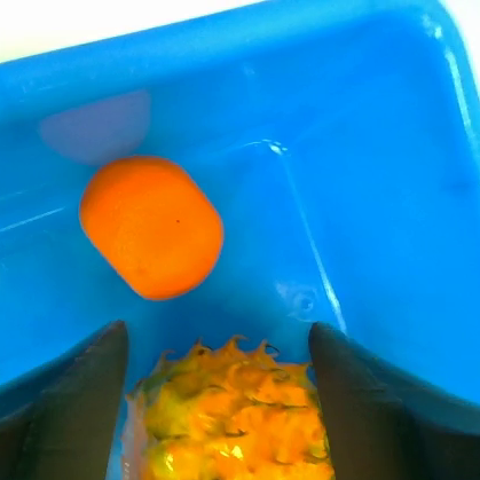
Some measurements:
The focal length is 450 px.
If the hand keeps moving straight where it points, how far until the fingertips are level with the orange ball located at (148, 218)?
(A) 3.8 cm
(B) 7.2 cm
B
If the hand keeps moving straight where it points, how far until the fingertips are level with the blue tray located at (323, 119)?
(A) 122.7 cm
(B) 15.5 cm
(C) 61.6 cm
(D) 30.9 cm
B
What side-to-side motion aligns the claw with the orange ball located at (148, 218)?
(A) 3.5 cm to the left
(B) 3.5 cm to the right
A
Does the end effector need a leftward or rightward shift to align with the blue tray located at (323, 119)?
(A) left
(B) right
B
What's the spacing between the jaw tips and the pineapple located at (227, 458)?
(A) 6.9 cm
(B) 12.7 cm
A
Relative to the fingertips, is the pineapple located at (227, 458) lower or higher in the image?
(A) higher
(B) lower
B
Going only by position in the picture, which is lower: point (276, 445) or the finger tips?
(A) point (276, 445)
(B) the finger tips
A
